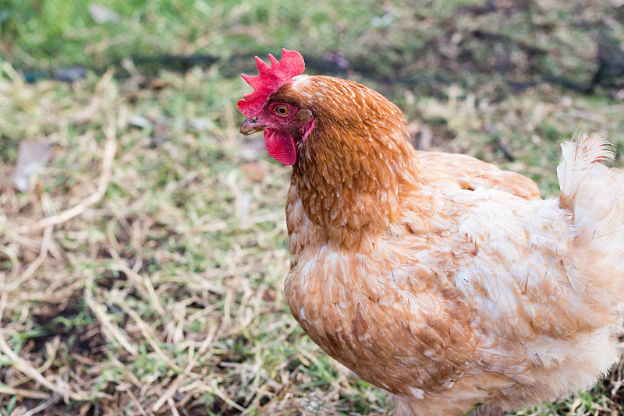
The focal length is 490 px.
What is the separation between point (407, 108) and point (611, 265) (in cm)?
271

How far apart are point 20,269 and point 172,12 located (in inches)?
129

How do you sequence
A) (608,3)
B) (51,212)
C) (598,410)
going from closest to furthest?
(598,410)
(51,212)
(608,3)

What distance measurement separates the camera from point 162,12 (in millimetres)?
5289

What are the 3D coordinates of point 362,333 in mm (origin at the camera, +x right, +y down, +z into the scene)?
(179, 449, 1739)

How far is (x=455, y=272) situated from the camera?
1.73 m

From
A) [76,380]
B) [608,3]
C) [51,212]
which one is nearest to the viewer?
[76,380]

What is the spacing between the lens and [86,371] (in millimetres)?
2738

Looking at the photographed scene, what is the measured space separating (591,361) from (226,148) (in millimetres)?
2933

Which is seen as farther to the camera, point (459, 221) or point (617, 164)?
point (617, 164)

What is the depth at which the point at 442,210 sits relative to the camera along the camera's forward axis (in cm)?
184

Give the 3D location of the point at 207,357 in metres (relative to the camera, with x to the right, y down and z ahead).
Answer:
(-0.59, 0.83, 2.72)

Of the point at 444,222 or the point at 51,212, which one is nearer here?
the point at 444,222

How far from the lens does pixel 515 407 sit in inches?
77.9

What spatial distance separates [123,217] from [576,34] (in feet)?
13.7

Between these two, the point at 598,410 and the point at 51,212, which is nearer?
the point at 598,410

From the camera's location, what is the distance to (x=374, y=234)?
1.84 meters

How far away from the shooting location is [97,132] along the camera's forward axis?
413 centimetres

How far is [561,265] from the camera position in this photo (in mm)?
1632

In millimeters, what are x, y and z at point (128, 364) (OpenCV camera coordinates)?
(-1029, 880, 2734)

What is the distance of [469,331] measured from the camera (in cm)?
171

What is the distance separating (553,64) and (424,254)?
10.8ft

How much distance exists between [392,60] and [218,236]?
2375 mm
